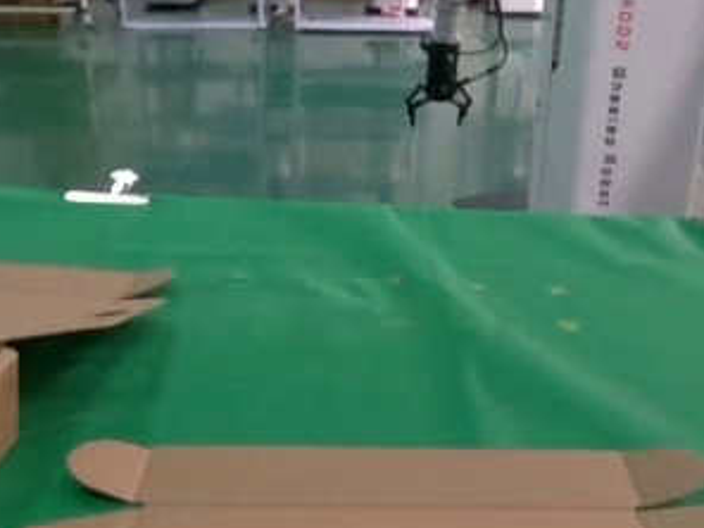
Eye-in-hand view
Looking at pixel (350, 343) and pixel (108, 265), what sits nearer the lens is pixel (350, 343).
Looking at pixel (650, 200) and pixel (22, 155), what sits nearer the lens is pixel (650, 200).
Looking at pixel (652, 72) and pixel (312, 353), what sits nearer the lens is pixel (312, 353).
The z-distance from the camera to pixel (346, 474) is 47.0 cm.
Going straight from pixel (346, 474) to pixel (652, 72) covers 137.8 cm.
